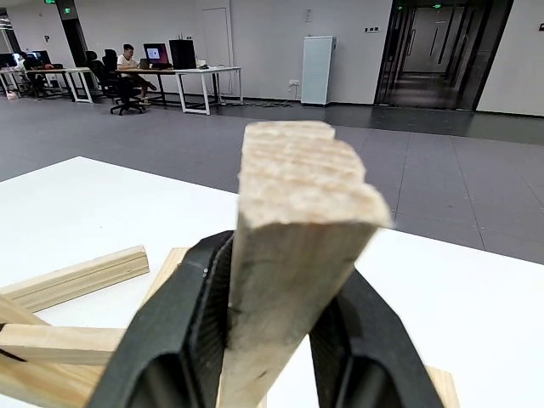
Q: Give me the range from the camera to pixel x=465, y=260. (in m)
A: 0.324 metres.
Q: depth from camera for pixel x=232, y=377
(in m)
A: 0.088 metres.
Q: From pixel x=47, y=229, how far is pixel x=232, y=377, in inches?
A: 17.4 inches.
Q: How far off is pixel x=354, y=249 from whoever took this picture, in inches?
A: 2.2 inches.
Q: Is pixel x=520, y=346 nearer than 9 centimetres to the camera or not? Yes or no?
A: No.
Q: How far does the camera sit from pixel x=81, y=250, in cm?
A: 34.7 centimetres.
